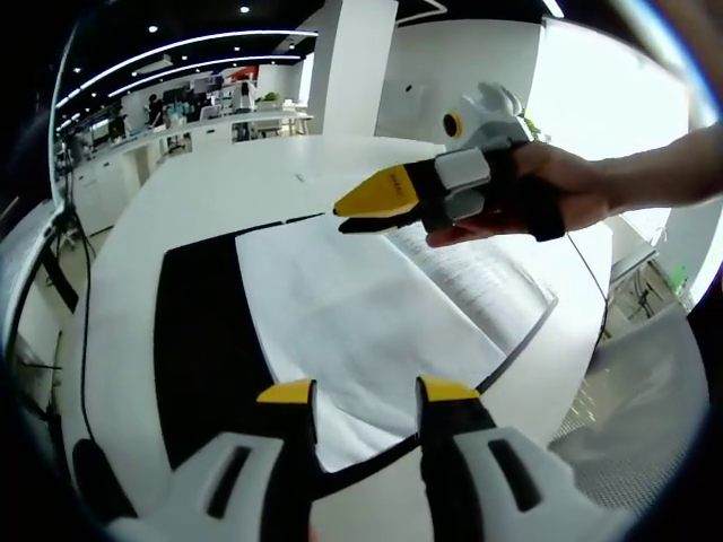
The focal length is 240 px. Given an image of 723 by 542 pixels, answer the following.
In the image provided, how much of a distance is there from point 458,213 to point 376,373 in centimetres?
13.4

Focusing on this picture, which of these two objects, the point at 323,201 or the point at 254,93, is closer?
the point at 323,201

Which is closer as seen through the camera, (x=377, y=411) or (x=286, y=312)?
(x=377, y=411)

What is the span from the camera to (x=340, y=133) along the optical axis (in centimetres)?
260.4

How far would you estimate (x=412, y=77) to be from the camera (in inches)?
98.03

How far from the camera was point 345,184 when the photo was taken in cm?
47.6

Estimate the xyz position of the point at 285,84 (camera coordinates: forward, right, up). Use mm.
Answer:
(4800, -2220, 5152)

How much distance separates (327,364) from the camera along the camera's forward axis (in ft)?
0.578

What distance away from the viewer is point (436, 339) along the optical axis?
0.203m

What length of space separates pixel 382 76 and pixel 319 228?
3093mm

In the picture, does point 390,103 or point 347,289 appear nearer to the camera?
point 347,289

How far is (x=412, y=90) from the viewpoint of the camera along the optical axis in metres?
2.582

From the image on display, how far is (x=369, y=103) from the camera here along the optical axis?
2.490 metres

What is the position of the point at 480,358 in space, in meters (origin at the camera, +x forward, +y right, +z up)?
(0.189, 0.105, -0.080)

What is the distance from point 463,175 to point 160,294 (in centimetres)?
30.9

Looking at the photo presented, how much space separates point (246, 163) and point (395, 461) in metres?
0.702

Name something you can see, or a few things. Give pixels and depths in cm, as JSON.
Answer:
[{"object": "blank page", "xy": [350, 306], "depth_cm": 22.4}]

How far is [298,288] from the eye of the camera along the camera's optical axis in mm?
234
